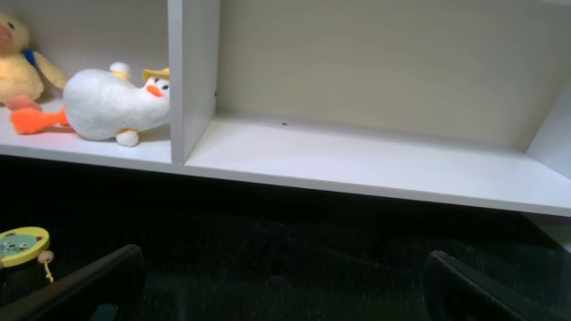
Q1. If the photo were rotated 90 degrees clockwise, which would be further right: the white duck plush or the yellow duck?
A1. the yellow duck

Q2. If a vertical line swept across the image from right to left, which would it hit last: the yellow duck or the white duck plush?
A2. the yellow duck

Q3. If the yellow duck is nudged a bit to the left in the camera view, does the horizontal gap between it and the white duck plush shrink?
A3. no

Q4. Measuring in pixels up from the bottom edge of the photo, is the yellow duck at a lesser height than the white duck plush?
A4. no

